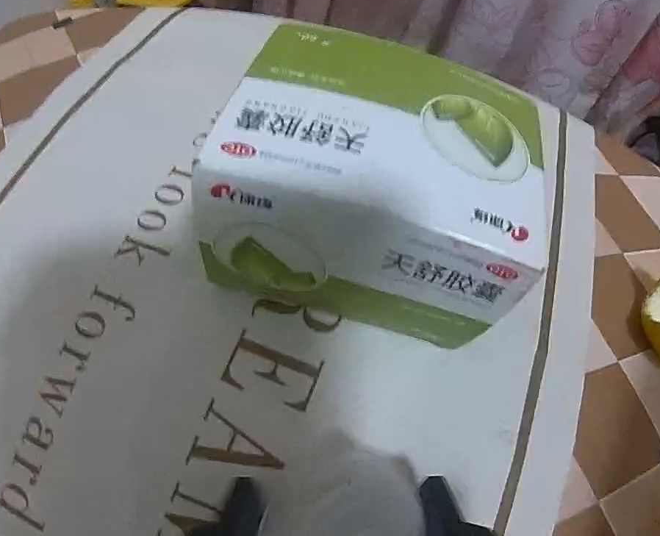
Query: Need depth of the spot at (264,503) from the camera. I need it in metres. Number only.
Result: 0.11
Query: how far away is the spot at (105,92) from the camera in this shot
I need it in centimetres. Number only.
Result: 19
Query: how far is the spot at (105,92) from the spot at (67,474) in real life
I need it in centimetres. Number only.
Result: 17
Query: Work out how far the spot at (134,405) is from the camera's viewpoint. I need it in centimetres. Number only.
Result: 12
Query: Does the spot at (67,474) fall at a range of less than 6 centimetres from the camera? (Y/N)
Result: N.
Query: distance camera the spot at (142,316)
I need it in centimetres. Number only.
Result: 14
